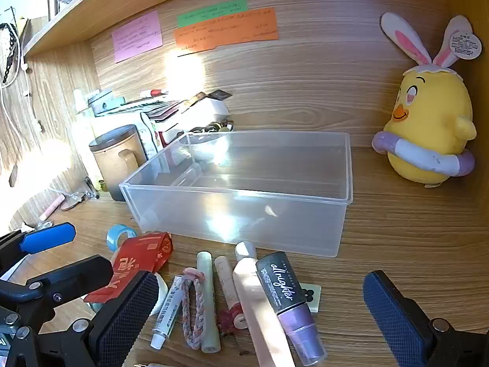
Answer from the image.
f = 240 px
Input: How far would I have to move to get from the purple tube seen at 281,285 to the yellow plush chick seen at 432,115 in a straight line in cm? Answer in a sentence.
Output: The purple tube seen at 281,285 and the yellow plush chick seen at 432,115 are 26.9 centimeters apart.
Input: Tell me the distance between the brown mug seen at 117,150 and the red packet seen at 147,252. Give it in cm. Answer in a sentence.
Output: The vector from the brown mug seen at 117,150 to the red packet seen at 147,252 has a length of 19.7 centimeters.
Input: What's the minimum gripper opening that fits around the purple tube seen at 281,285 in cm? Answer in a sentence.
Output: Width-wise, the purple tube seen at 281,285 comes in at 2.2 centimeters.
